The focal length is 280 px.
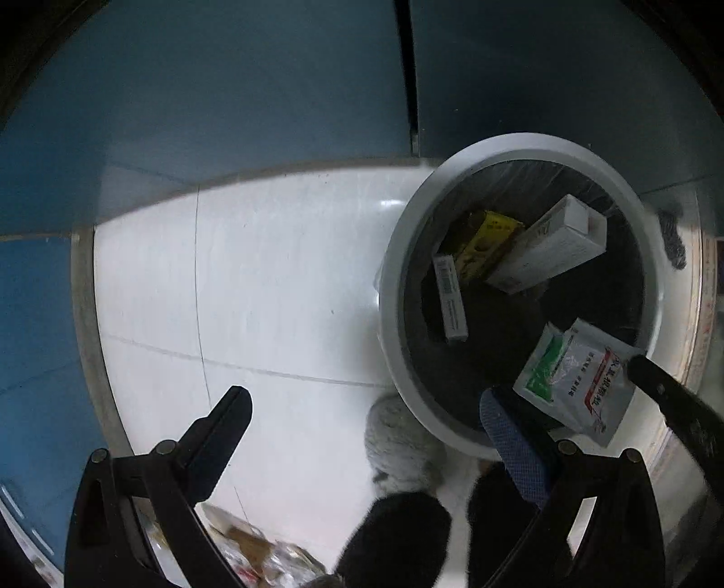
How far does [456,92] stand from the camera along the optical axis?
0.478ft

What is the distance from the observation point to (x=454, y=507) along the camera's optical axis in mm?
423

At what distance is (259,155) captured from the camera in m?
0.29

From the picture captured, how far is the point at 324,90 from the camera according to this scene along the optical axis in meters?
0.15

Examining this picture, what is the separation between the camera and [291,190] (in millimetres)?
425

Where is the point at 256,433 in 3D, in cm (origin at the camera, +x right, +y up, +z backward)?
(-23.6, -27.2, -52.6)

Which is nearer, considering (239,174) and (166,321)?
(239,174)

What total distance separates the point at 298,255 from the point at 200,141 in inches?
9.90

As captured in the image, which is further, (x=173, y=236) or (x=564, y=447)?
(x=173, y=236)

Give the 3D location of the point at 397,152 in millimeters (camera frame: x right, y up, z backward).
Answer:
(38, 186, -296)

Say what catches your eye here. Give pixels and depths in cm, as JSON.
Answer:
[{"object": "white floor tiles", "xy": [281, 281], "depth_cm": 45.6}]

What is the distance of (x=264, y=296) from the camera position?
466 millimetres

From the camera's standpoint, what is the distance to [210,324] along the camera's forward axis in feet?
1.64

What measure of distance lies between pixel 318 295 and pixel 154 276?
0.43 m

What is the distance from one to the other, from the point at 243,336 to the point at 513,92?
20.90 inches

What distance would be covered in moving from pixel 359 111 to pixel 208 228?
1.333 feet

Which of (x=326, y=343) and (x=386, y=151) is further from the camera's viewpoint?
(x=326, y=343)

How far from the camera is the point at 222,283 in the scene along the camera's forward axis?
480 millimetres
